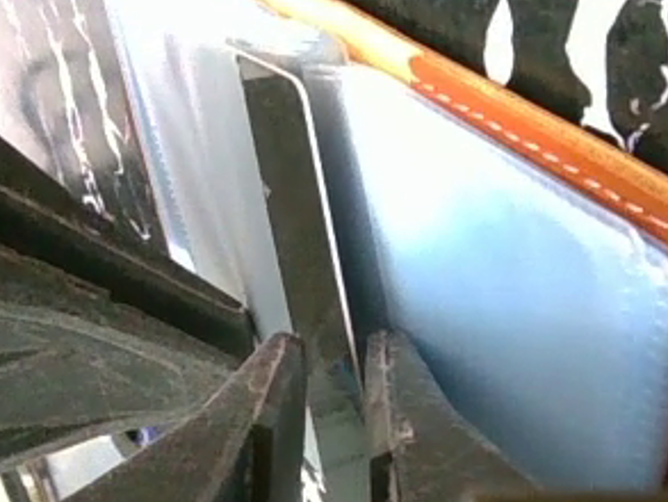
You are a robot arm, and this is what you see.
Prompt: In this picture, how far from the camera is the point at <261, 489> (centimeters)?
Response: 10.5 centimeters, roughly.

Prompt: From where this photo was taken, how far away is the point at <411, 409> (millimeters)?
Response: About 108 millimeters from the camera.

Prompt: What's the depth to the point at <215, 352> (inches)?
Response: Maybe 7.2 inches.

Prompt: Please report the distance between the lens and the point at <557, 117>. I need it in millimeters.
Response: Approximately 106 millimeters.

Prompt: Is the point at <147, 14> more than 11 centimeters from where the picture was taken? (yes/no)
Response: yes

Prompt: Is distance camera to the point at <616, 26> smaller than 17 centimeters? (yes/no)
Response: yes

